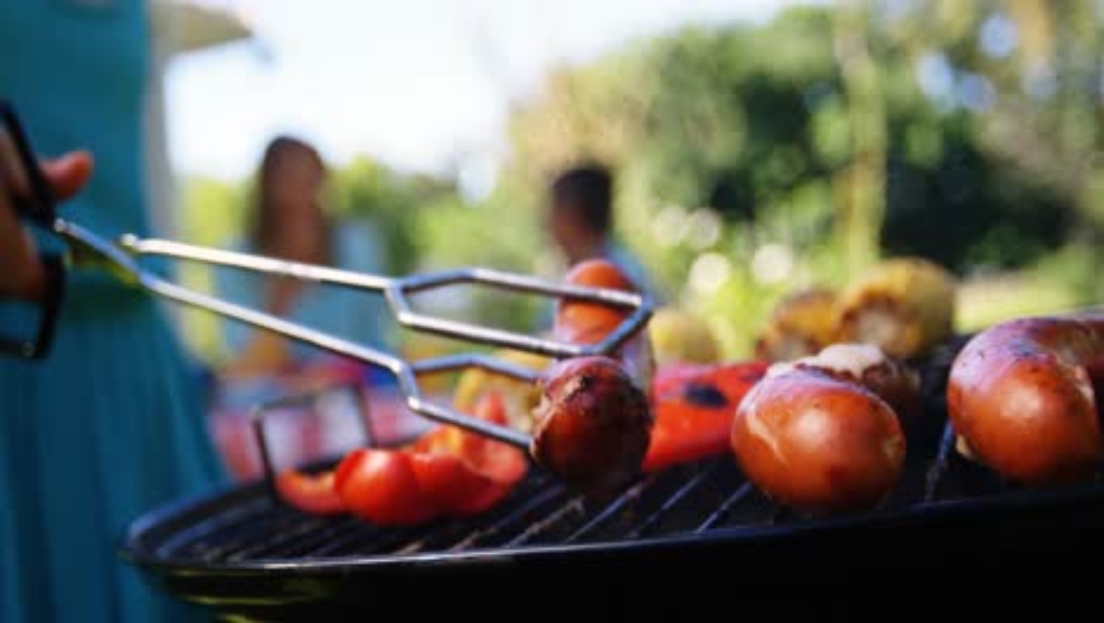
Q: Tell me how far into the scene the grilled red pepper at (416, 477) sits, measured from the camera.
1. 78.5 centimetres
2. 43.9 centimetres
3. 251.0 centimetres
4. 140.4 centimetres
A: 1
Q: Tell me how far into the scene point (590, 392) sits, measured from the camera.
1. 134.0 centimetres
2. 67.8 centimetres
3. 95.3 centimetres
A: 2
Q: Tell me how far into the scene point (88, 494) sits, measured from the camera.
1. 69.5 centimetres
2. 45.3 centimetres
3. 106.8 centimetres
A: 3
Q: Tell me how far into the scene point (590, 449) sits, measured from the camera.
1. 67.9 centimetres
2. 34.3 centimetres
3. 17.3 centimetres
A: 1
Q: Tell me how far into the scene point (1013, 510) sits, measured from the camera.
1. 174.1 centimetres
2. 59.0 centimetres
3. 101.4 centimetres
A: 2
